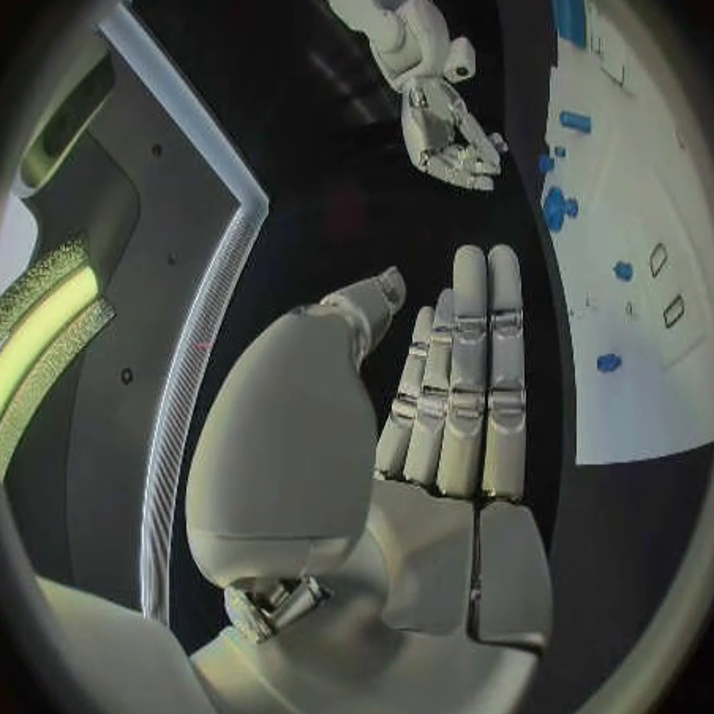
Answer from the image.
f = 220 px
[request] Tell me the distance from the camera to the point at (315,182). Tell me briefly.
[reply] Looks like 1.36 m.
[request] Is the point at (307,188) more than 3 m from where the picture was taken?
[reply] nope
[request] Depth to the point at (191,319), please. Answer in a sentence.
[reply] The camera is 1.09 m from the point at (191,319).
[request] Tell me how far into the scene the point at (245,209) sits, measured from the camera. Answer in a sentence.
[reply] The camera is 1.46 m from the point at (245,209).
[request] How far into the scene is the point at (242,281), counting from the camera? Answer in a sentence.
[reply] Its depth is about 1.35 m.
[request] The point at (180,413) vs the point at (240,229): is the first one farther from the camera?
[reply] nope
